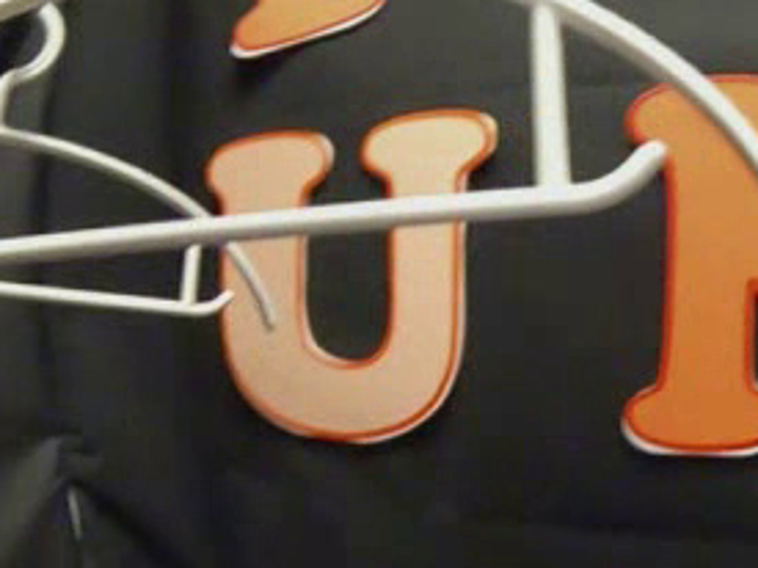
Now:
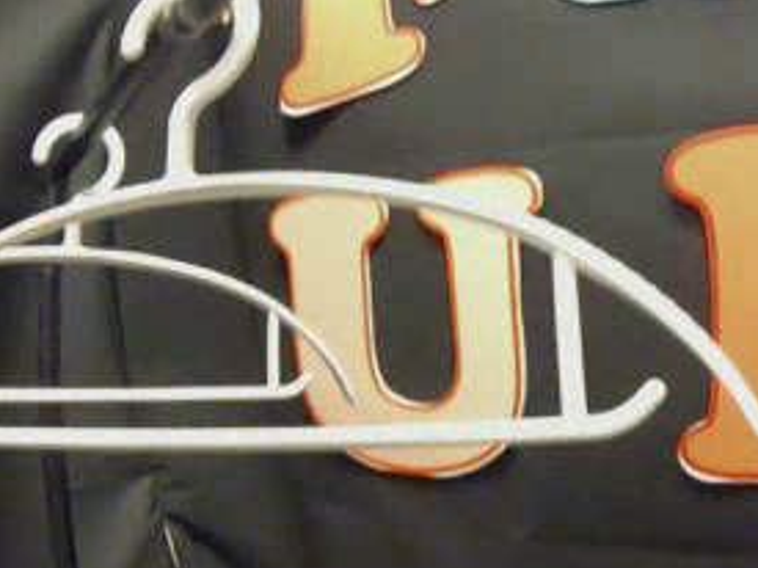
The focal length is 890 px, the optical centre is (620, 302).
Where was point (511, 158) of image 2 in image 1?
[467, 103]
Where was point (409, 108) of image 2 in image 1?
[365, 52]
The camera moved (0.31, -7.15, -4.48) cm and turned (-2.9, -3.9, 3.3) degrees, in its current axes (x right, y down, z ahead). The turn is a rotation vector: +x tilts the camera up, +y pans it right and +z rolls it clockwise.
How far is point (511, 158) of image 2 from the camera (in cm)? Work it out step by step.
In image 1: (467, 103)
Lens distortion: too large to triangulate
Depth by eye ≈ 74.2 cm
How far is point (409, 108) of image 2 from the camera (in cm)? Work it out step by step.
In image 1: (365, 52)
Lens distortion: too large to triangulate
Depth by eye ≈ 77.4 cm
